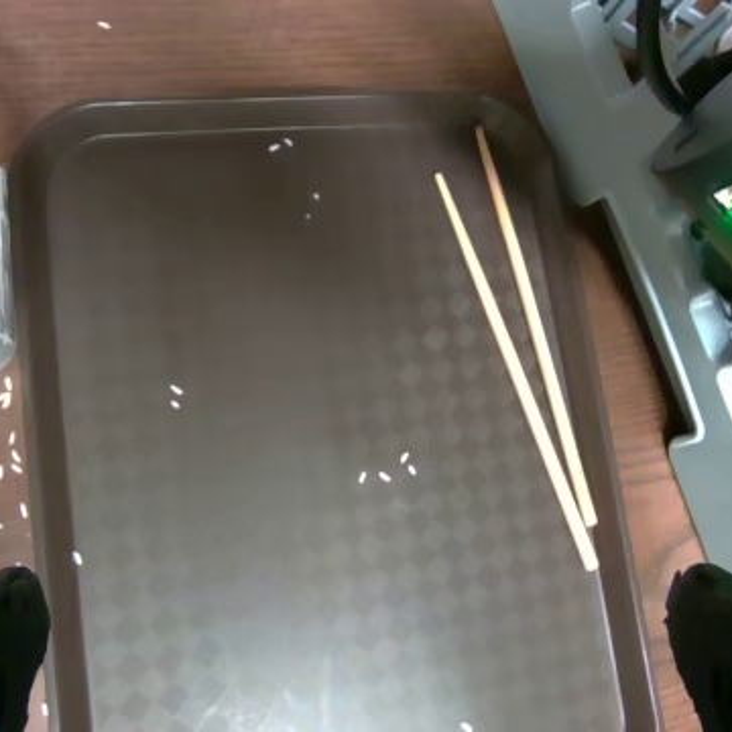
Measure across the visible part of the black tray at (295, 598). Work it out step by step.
Real size ≈ 30.3 cm
Opposite edges: (29, 441), (601, 399)
Size in pixels = √((601 - 29)² + (441 - 399)²) = 574 px
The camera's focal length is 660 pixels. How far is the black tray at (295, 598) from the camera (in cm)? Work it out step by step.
Depth = focal length × real size / size in pixels = 660 × 30.3 / 574 = 34.8 cm
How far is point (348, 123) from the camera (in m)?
0.38
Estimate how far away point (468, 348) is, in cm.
37.0
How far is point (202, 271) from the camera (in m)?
0.35
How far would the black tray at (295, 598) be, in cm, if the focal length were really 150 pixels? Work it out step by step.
Depth = focal length × real size / size in pixels = 150 × 30.3 / 574 = 7.9 cm
